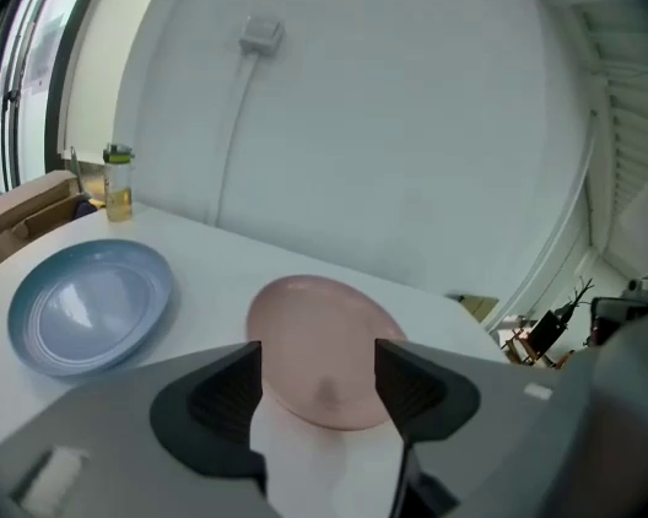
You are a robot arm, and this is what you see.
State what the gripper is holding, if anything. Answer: The gripper is open and doesn't appear to be holding anything.
For this image, is the camera closer to the pink plate at pixel [325, 341] or not, when compared with point [298, 95]? Return a boolean. Answer: true
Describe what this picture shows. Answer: An open black-fingered gripper faces a pink plate on a white table, with a blue plate to the left, a bottle of yellowish liquid and a cardboard box near the back left, and a white wall behind.
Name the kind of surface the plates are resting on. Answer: A white table
